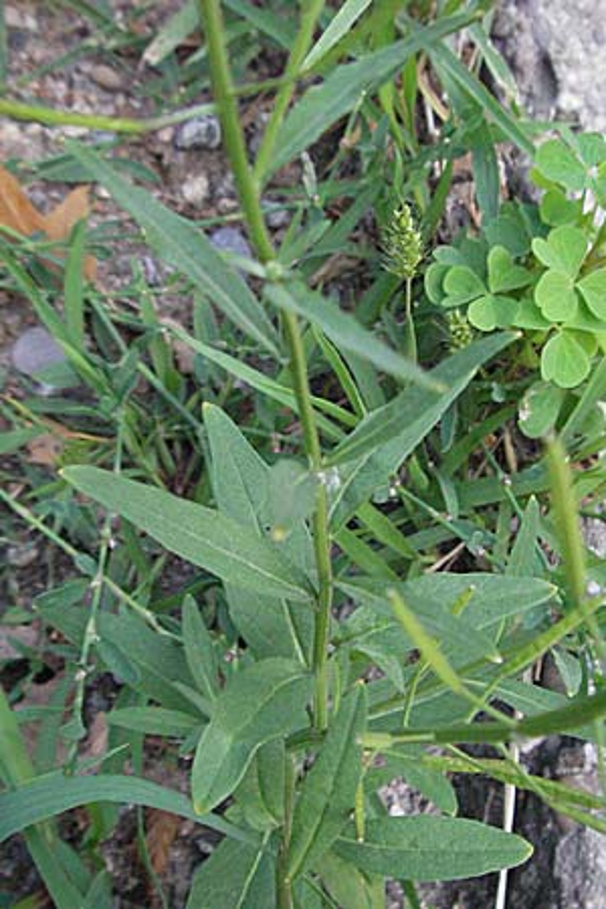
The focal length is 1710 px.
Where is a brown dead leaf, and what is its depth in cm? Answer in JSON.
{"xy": [160, 837], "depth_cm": 37.8}
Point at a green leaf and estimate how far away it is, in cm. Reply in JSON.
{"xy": [255, 514], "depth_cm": 31.5}
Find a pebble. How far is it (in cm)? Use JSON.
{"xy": [35, 352], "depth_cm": 41.3}
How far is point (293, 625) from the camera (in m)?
0.315
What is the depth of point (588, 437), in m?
0.375
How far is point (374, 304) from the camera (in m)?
0.398
